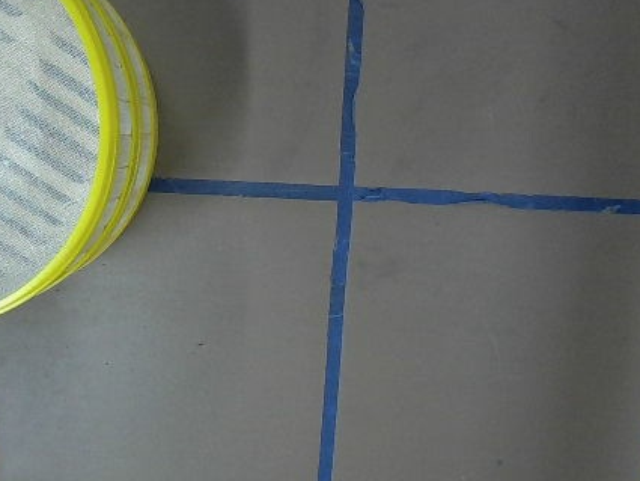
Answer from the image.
* **lens-to-point <76, 174> distance (m):** 0.369
* **point <17, 267> z distance from camera (m):** 0.374
* **depth to point <38, 103> (m):** 0.363
* **point <262, 441> camera depth (m):** 0.490
